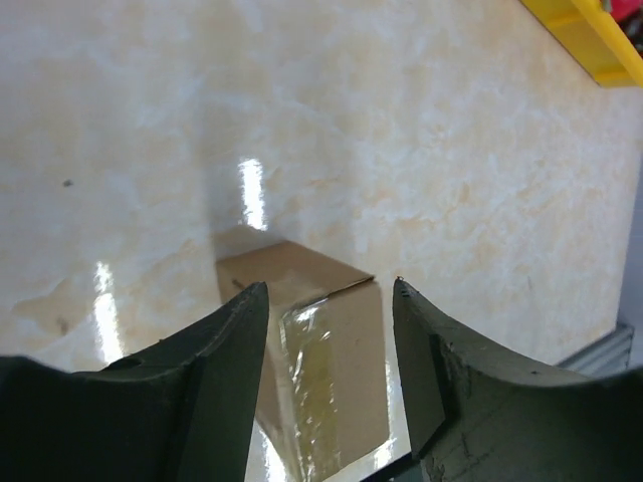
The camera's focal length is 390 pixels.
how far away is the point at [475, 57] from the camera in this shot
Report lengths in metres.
I'd say 0.369 metres.
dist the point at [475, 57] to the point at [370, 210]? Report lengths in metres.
Around 0.184 metres, point to point.
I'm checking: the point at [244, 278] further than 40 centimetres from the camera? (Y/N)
N
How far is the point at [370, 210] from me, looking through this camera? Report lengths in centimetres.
Roughly 33.3 centimetres from the viewpoint.
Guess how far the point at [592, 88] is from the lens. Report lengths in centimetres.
Roughly 49.3 centimetres from the viewpoint.
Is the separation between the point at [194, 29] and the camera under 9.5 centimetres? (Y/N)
N
